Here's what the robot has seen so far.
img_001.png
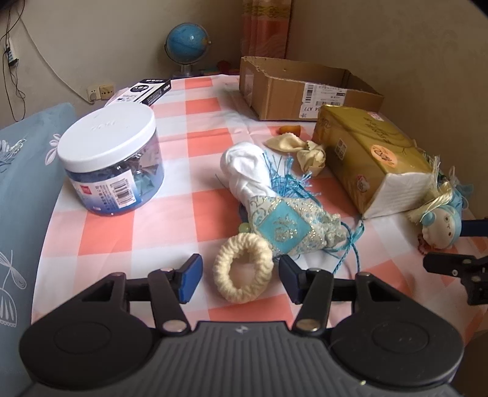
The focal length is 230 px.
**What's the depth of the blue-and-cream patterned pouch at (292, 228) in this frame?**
6.2 inches

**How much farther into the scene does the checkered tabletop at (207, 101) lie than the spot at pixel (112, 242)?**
7.2 inches

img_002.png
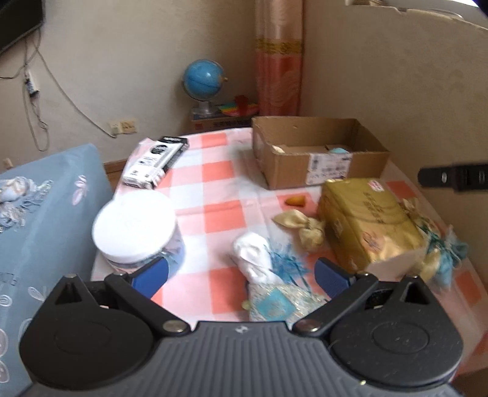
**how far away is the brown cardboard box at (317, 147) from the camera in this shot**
17.8 inches

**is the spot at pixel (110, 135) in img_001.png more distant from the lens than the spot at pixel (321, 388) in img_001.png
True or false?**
True

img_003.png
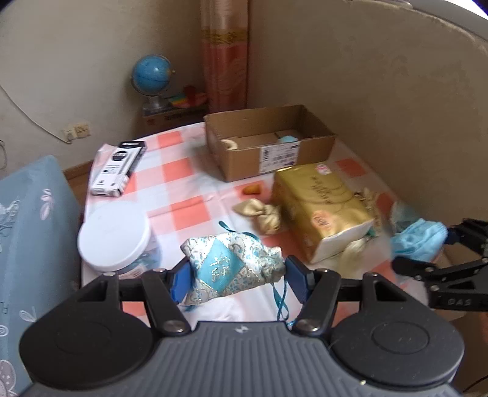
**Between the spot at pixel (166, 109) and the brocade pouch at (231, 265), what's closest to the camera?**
The brocade pouch at (231, 265)

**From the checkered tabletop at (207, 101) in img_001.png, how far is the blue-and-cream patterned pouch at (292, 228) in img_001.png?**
11.5 inches

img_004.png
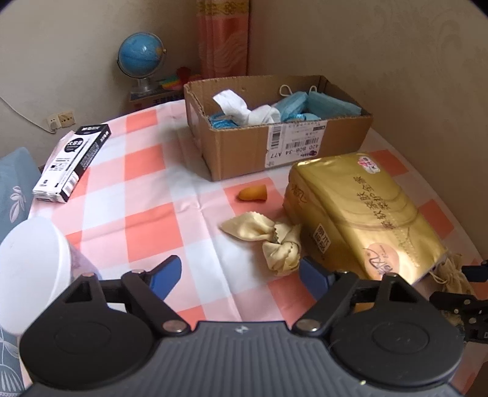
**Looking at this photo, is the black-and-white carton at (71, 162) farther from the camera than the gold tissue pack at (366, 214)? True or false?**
True

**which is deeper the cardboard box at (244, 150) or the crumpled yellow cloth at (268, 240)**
The cardboard box

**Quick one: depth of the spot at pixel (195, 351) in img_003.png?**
2.0 inches

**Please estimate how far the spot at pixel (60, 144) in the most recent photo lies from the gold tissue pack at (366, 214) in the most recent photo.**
19.1 inches

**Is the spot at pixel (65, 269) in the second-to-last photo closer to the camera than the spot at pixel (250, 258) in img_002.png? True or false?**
False

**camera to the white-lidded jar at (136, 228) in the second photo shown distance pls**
8.6 inches

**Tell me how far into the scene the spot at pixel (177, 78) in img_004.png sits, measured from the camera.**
37.1 inches

